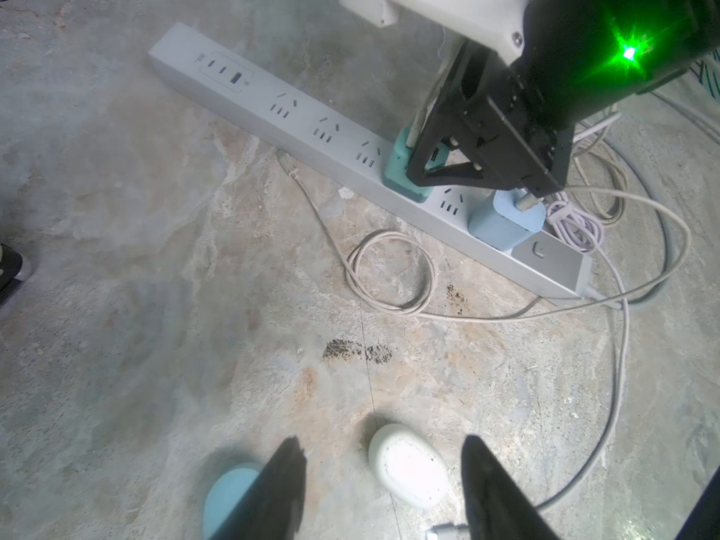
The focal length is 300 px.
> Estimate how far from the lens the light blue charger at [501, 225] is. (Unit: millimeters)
I'd estimate 234 millimeters.
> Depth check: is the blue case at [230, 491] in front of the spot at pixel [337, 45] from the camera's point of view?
Yes.
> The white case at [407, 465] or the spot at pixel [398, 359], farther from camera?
I'd go with the spot at pixel [398, 359].
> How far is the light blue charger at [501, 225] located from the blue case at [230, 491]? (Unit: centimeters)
They're about 25.5 centimeters apart.
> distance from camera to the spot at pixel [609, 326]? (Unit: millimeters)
283 millimeters.
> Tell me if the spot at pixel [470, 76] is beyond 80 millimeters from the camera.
Yes.
